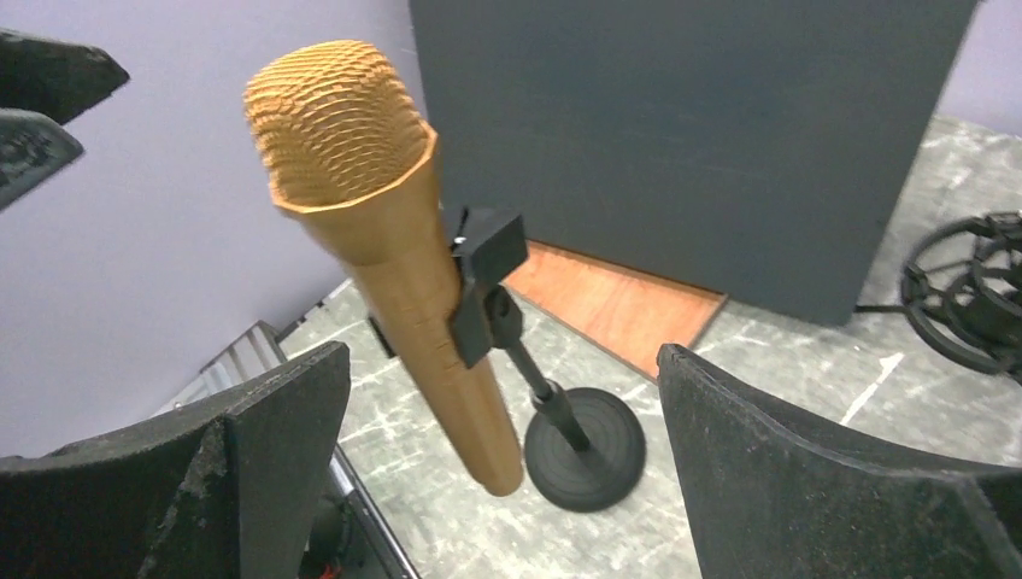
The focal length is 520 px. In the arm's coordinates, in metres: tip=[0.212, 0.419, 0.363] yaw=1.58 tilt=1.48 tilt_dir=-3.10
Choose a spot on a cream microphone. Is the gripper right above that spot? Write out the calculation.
Cream microphone: at (346, 139)
Where the gripper would land: (641, 543)
Offset right in the image ≈ -0.023 m
Offset up in the image ≈ 0.035 m
Image right, in the arm's axes = (cos(yaw), sin(yaw)) = (cos(1.58), sin(1.58)) = (-0.009, 1.000)
Image up, in the arm's axes = (-sin(yaw), cos(yaw)) = (-1.000, -0.009)
Move = offset right × image right + offset up × image up = -0.023 × (-0.009, 1.000) + 0.035 × (-1.000, -0.009) = (-0.035, -0.023) m
New position = tip + move = (0.212, 0.419) + (-0.035, -0.023) = (0.177, 0.396) m
Distance to move = √((-0.035)² + (-0.023)²) = 0.042 m
Lined up (within 0.02 m)? 0.042 ≥ 0.02, so no
